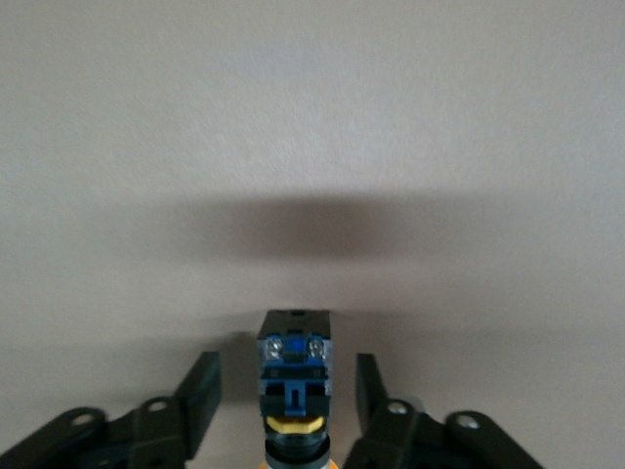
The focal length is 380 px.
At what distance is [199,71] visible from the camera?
0.16 m

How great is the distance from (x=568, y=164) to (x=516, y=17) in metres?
0.07

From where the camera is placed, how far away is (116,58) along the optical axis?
6.44 inches

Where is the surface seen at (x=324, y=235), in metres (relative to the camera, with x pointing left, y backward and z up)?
(-0.004, -0.173, 0.000)

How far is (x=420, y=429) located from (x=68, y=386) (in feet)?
0.56

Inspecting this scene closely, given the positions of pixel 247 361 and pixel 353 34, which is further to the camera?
pixel 247 361

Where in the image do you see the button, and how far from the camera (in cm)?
(295, 375), 14.7 cm

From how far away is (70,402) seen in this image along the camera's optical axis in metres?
0.19

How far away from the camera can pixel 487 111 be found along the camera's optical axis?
16.4 centimetres

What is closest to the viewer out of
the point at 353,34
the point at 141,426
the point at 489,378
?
the point at 141,426

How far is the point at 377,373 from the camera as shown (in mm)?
137

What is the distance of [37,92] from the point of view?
0.17 m

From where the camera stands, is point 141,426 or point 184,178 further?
point 184,178

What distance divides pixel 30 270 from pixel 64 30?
4.31 inches

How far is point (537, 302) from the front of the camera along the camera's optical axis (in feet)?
0.58

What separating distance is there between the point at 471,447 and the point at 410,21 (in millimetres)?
158

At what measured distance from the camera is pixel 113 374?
184mm

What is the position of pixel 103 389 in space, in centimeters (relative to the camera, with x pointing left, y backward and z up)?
(10.5, -18.5, -7.6)
